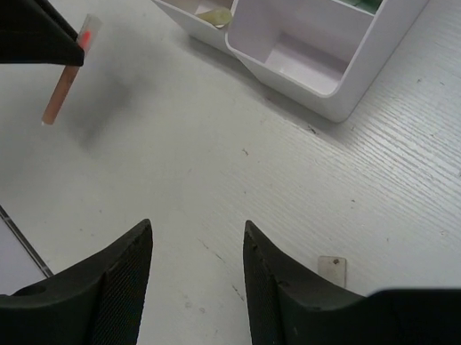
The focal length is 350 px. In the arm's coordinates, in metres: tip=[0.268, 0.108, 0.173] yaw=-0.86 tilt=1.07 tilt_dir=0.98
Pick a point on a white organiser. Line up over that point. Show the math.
White organiser: pixel (313, 46)
Spot straight below the gripper: (286, 231)
Gap right in the picture ≈ 0.028 m
Gap up in the picture ≈ 0.155 m
Picture right, in the arm's axes = (cos(yaw), sin(yaw)) = (cos(-0.86), sin(-0.86)) = (0.652, -0.758)
Picture up, in the arm's axes = (-sin(yaw), cos(yaw)) = (0.758, 0.652)
Move = gap right · picture right + gap up · picture up = 0.028 · (0.652, -0.758) + 0.155 · (0.758, 0.652) = (0.136, 0.080) m
Goal = tip + move = (0.268, 0.108) + (0.136, 0.080) = (0.404, 0.188) m
Distance to move = √(0.136² + 0.080²) = 0.158 m
Already lined up (within 0.02 m)? 0.158 ≥ 0.02, so no
